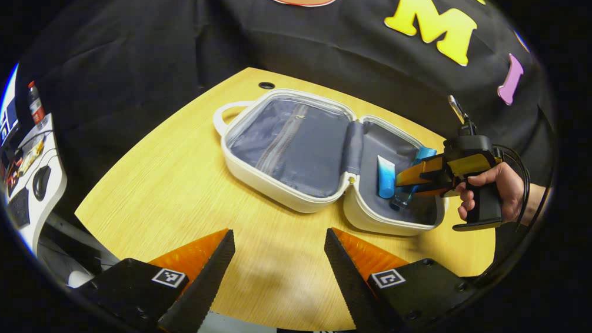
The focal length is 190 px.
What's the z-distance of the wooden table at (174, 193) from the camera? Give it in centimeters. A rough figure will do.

Approximately 24 centimeters.

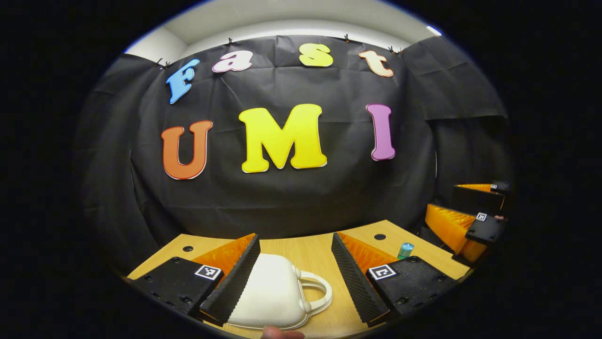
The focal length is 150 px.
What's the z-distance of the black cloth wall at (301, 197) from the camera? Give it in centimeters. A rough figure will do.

Approximately 55 centimeters.

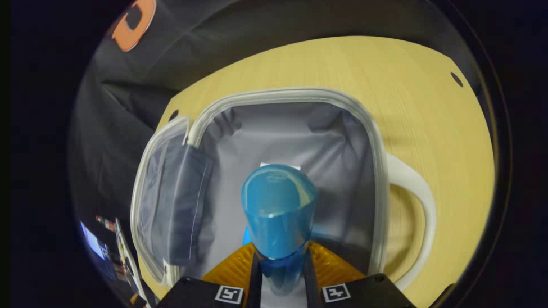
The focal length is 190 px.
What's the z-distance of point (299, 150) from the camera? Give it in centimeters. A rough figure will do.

Approximately 24 centimeters.

